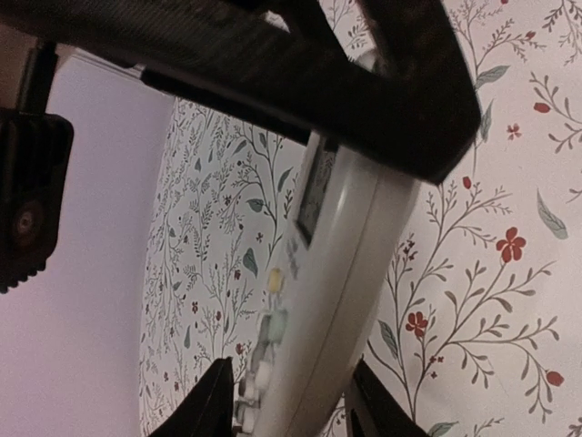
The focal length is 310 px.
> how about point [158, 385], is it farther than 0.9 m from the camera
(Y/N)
N.
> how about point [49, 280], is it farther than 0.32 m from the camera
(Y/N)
Y.
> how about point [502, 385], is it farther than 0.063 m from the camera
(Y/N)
Y.
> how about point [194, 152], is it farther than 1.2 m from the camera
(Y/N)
N.
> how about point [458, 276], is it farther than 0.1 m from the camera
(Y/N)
Y.
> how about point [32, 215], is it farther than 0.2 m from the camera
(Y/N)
N.
